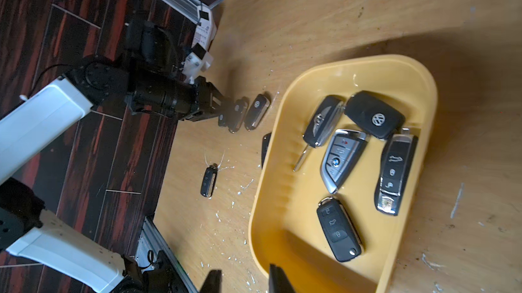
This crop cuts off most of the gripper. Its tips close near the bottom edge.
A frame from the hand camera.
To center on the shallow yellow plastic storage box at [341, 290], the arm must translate right.
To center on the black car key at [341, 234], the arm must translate right.
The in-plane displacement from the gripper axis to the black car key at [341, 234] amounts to 11.4 centimeters to the right and 9.4 centimeters down.
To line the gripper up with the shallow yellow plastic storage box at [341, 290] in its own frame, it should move 11.5 centimeters to the right and 14.9 centimeters down.
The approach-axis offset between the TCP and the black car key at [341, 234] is 12.0 centimeters.
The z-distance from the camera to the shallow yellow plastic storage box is 24.5 centimeters.
